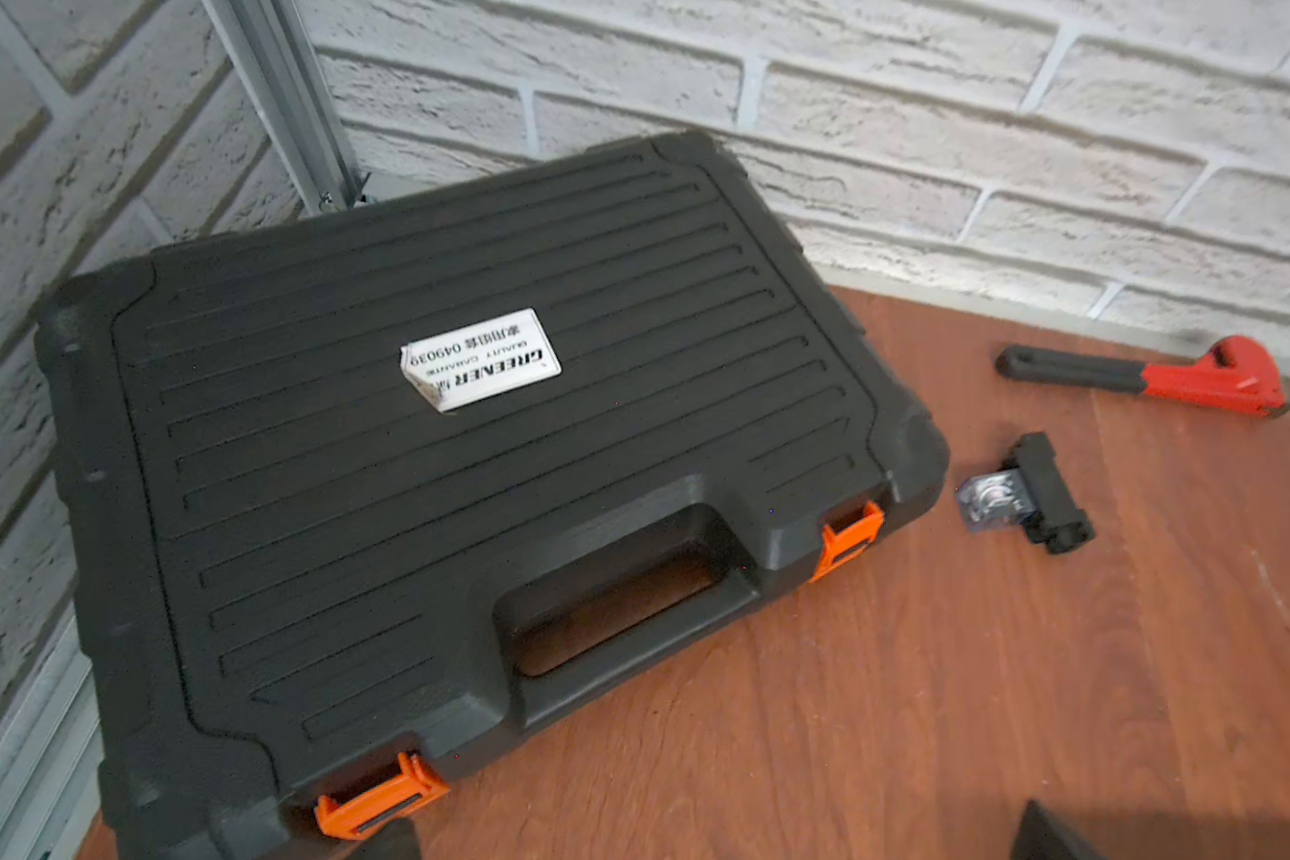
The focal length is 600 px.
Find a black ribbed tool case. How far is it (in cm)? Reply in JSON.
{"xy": [435, 496], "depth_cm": 25.5}
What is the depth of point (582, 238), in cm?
33.2
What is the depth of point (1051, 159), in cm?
41.0
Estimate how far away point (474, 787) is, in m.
0.280
